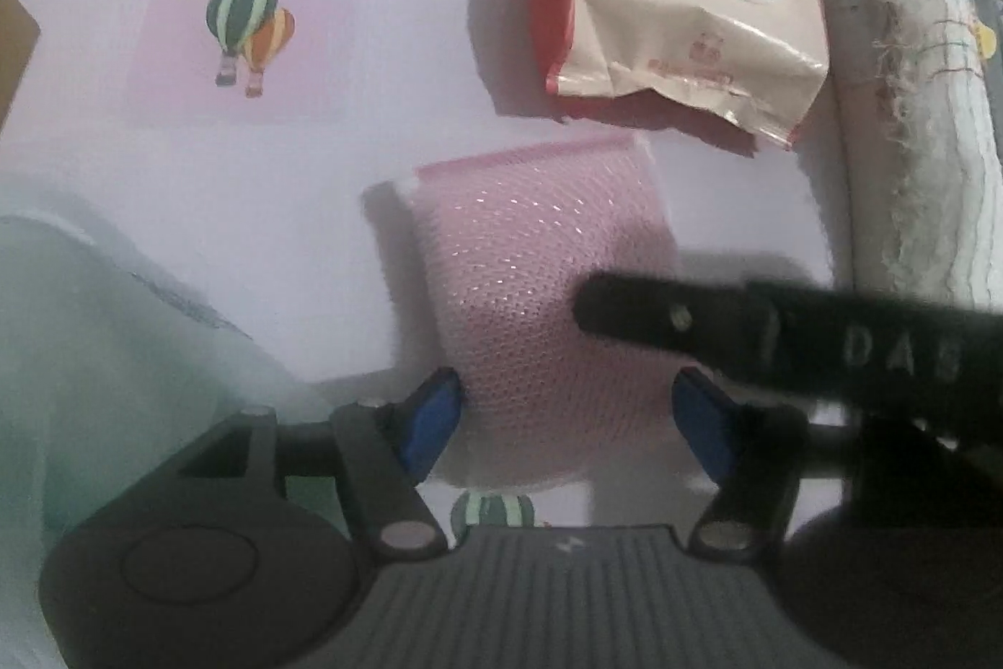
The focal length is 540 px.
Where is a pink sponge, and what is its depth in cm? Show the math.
Pixel: (513, 227)
Endpoints: (528, 149), (589, 462)
Apparent span = sqrt((589 - 528)^2 + (462 - 149)^2) = 319 px
True span: about 8.9 cm
Depth = focal length * true span / apparent span = 540 * 8.9 / 319 = 15.1 cm
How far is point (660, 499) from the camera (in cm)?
19.1
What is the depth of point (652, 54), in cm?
17.4
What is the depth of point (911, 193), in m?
0.189
